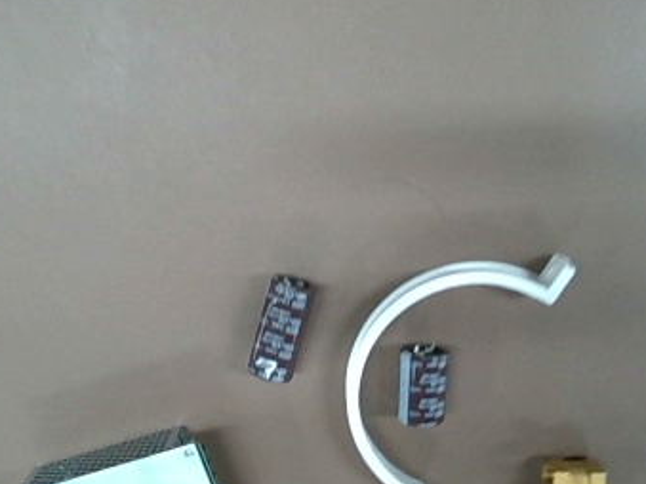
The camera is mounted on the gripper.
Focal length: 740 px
the surface at (237, 208) z distance from camera: 45.7 centimetres.
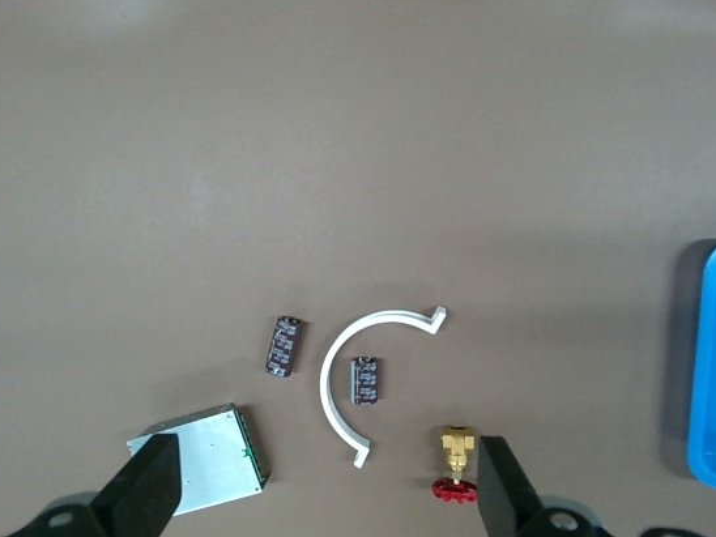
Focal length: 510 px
the surface at (613, 459) z distance from camera: 55.8 centimetres.
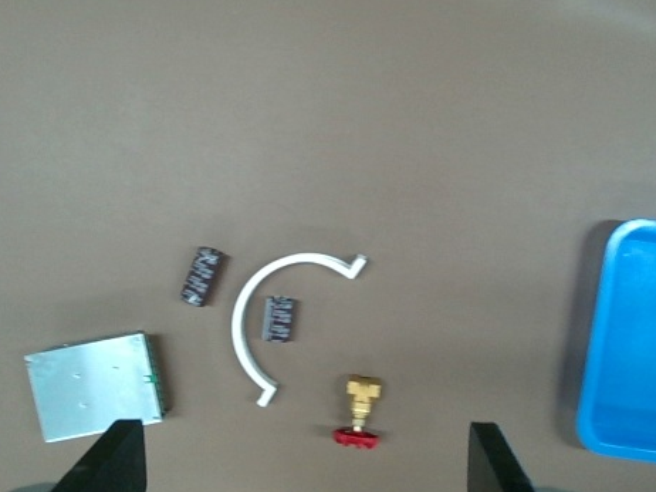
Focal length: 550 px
the surface at (361, 178) z distance from camera: 61.7 centimetres.
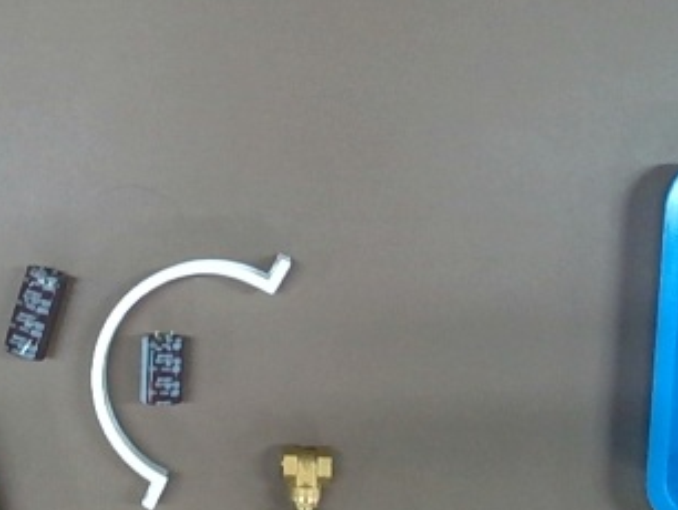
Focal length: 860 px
the surface at (238, 380) z distance from camera: 61.3 centimetres.
